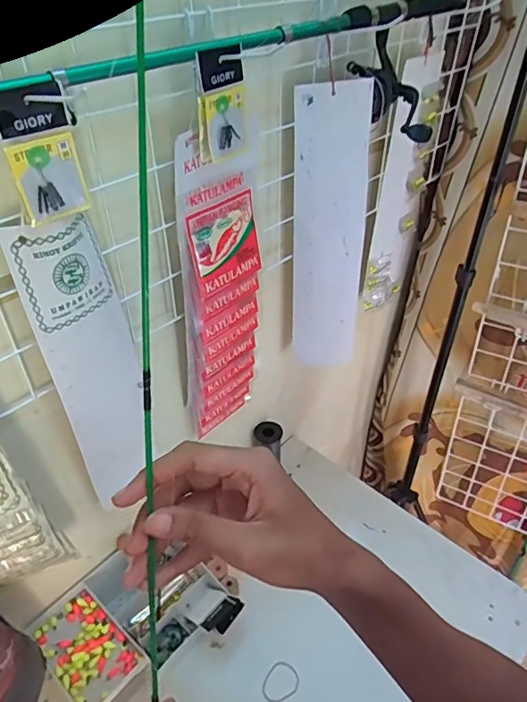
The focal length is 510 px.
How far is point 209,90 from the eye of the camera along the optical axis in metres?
0.46

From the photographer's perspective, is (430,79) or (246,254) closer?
(246,254)

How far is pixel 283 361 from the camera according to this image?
0.84 meters

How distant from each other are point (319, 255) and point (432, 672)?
51.0 centimetres

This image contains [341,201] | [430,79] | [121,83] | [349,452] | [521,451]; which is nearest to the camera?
[121,83]

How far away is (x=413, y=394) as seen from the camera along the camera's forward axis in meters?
1.17

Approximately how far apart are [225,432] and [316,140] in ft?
1.45

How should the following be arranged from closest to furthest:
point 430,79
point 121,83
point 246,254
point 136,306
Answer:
point 121,83 < point 136,306 < point 246,254 < point 430,79

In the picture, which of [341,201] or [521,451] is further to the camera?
[521,451]

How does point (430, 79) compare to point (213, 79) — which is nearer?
point (213, 79)

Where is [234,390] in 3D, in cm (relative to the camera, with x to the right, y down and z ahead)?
(-4.2, 5.8, 74.1)

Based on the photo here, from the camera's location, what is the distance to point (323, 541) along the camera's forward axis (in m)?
0.30

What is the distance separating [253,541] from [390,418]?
1.00 m

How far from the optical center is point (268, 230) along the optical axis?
2.192 ft

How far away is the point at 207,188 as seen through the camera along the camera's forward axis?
53.0 centimetres

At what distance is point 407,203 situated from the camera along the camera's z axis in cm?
83.2

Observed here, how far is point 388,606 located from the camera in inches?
12.33

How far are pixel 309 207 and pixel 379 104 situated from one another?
145mm

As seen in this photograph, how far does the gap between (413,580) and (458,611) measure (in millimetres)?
75

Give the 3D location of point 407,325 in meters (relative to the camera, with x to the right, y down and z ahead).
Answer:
(0.308, -0.054, 1.082)

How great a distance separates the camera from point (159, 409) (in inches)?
25.75

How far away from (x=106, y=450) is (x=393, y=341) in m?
0.74

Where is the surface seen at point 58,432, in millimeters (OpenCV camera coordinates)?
(-223, 89, 550)
